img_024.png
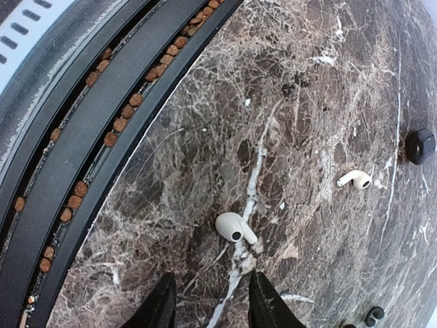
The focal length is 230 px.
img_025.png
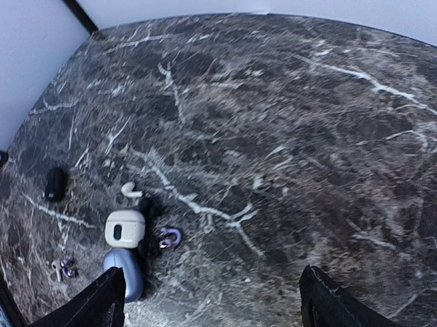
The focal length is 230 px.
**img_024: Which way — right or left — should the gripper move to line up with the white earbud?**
right

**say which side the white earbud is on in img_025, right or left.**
left

